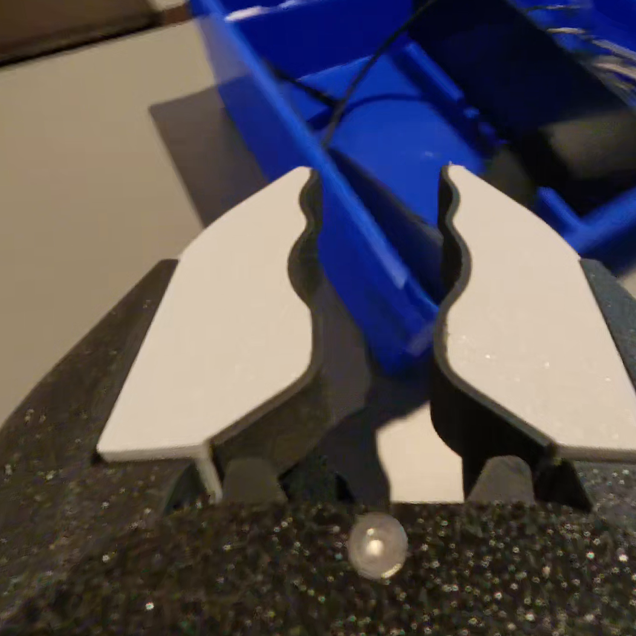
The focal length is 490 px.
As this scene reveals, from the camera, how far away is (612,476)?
0.06 metres

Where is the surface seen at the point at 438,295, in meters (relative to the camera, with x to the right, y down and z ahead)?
(0.044, -0.009, 0.175)

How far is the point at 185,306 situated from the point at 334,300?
14.8cm

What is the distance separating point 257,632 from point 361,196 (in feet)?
0.61

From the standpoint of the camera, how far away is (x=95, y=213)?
25.1 cm

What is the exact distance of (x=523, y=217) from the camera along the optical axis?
0.10 m

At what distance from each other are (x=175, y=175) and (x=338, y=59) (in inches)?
4.92

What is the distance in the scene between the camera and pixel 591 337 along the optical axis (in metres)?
0.08

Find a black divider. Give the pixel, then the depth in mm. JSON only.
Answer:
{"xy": [493, 37], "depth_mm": 230}

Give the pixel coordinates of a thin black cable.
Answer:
(386, 43)

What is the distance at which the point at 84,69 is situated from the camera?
0.943 ft

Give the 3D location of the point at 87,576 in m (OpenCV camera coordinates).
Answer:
(-0.022, 0.024, 0.057)

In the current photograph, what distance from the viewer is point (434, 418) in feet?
0.27

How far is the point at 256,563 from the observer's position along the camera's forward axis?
5.6 cm

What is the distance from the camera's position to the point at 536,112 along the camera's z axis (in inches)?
9.08
